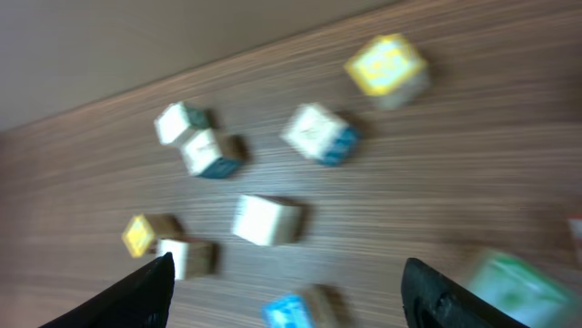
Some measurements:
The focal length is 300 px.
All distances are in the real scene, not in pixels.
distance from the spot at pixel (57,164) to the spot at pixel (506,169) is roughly 52.0 cm
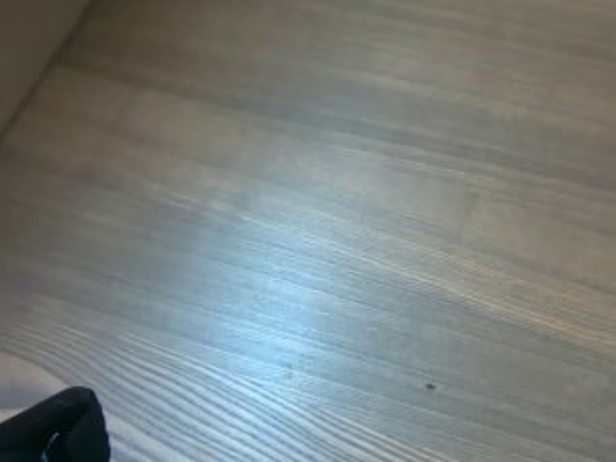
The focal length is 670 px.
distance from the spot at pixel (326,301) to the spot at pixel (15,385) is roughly 27.0 cm
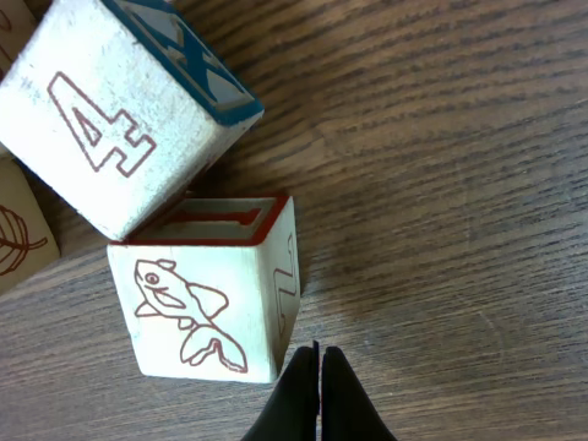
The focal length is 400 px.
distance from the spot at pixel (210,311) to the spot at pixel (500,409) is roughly 8.9 cm
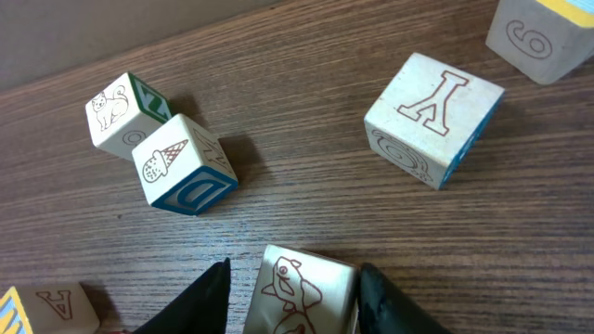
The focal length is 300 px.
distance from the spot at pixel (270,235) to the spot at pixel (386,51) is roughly 9.7 cm
